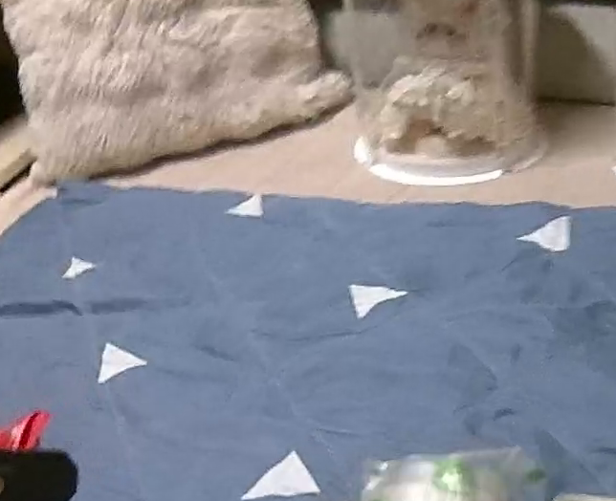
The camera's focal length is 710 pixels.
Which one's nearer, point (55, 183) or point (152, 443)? Point (152, 443).
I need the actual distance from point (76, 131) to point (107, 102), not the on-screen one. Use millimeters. 47 mm.
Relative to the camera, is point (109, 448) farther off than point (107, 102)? No.
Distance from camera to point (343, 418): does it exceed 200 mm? Yes.
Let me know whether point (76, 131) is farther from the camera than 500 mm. Yes.
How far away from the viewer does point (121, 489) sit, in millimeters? 399 mm.
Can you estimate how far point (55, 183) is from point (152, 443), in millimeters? 437 mm.
